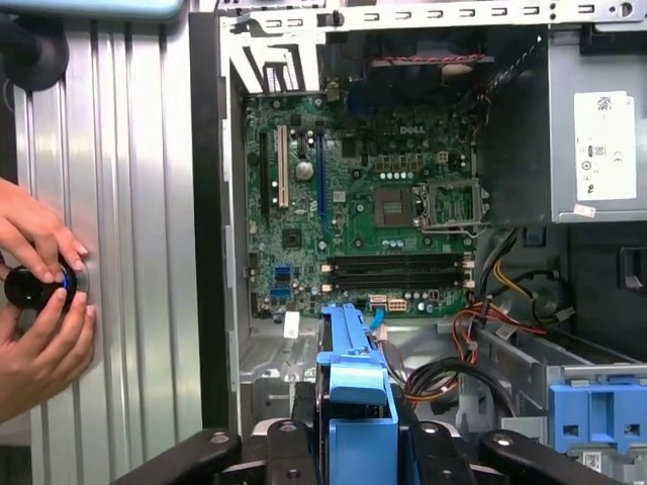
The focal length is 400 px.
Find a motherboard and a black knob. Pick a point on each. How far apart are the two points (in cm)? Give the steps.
Motherboard: at (365, 202), depth ~ 43.7 cm
Black knob: at (25, 292), depth ~ 41.4 cm
Difference across the image ~ 37.0 cm
Depth difference = 43.7 - 41.4 = 2.3 cm
Distance = sqrt(difference across the image**2 + depth difference**2) = sqrt(37.0**2 + 2.3**2) = 37.1 cm
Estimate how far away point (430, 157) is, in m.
0.43
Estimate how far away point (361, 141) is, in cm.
43.6
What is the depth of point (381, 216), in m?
0.43
